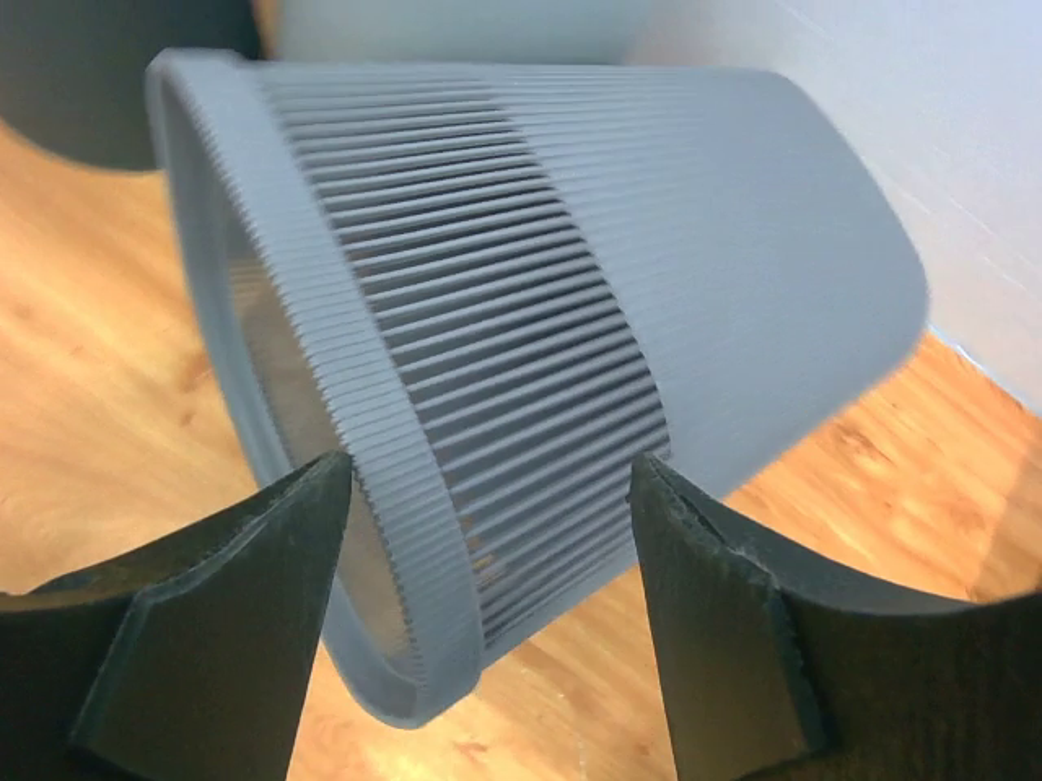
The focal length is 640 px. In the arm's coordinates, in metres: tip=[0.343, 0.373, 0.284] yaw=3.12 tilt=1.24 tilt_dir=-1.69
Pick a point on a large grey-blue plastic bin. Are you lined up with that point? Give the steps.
Large grey-blue plastic bin: at (619, 277)
Where the gripper would land if lowered straight down: (476, 482)
Error right in the image ≈ 0.046 m
Error up in the image ≈ 0.068 m
Image right, in the arm's axes = (cos(yaw), sin(yaw)) = (cos(3.12), sin(3.12)) = (-1.000, 0.022)
Image up, in the arm's axes = (-sin(yaw), cos(yaw)) = (-0.022, -1.000)
Move = error right * image right + error up * image up = 0.046 * (-1.000, 0.022) + 0.068 * (-0.022, -1.000) = (-0.047, -0.067) m
Goal = tip + move = (0.343, 0.373) + (-0.047, -0.067) = (0.296, 0.306) m
Length of the move = sqrt((-0.047)^2 + (-0.067)^2) = 0.082 m
Lined up (within 0.02 m)? 0.082 >= 0.02, so no
